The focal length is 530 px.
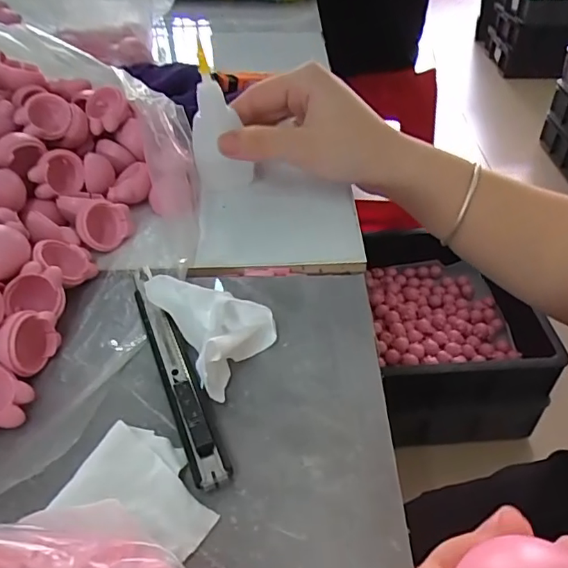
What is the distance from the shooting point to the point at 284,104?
1.099 ft

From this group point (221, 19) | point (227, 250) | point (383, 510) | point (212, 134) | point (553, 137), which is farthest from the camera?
point (553, 137)

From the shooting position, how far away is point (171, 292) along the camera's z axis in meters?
0.262

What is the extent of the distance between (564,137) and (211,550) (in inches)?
80.84

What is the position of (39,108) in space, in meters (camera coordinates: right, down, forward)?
(-0.154, -0.111, 0.335)

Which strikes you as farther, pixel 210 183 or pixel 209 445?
pixel 210 183

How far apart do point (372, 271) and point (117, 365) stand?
102.1 centimetres

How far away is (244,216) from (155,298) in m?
0.109

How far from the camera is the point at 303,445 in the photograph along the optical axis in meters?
0.221

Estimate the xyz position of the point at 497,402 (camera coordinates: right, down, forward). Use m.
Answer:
(0.372, 0.206, 0.914)

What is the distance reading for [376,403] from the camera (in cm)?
23.3

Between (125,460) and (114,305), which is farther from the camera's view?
(114,305)

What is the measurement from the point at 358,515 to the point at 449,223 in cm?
20.7

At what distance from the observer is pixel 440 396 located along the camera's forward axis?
918 millimetres

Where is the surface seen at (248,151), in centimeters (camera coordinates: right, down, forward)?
(-2.2, -8.1, 32.4)

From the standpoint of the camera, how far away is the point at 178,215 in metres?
0.335

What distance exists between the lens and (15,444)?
0.225 meters

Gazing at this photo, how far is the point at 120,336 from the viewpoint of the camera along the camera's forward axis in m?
0.264

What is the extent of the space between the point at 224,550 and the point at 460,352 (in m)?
0.930

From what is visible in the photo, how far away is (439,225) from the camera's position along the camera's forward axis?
0.344 metres

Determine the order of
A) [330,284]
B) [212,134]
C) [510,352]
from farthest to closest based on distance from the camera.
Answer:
1. [510,352]
2. [212,134]
3. [330,284]

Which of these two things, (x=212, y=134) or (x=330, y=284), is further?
(x=212, y=134)

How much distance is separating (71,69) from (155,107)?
0.369ft
